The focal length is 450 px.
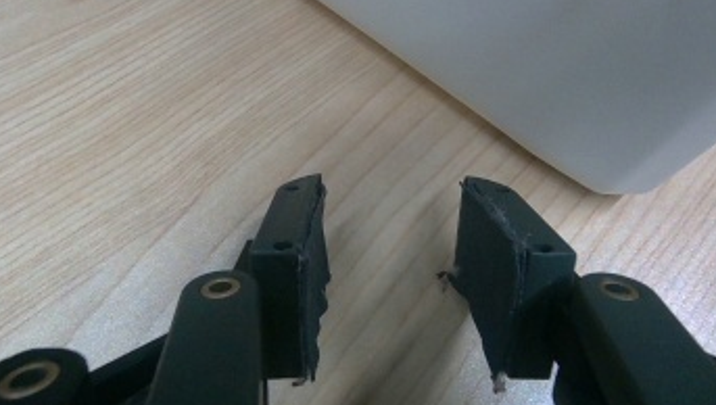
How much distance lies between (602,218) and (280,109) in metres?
0.092

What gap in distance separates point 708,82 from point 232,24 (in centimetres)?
12.8

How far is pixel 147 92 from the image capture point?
0.434 ft

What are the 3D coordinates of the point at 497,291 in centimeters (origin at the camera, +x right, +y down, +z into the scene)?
(2.4, 1.5, 7.8)

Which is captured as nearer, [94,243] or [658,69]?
[658,69]

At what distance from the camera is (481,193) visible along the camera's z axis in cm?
8.9

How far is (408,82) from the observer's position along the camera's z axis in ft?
0.451

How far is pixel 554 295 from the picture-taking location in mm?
72

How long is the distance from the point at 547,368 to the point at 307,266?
1.73 inches

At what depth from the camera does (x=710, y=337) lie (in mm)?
105

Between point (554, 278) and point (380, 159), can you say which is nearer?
point (554, 278)

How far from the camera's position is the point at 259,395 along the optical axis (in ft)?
0.170

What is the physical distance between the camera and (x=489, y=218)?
3.20 inches

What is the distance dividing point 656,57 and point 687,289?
0.061 meters

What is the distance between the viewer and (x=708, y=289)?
11.1 centimetres

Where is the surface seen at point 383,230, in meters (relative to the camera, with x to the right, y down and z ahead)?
(0.006, 0.007, 0.115)

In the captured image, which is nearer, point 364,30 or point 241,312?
point 241,312

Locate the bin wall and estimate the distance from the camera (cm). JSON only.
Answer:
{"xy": [556, 44], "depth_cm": 9.3}
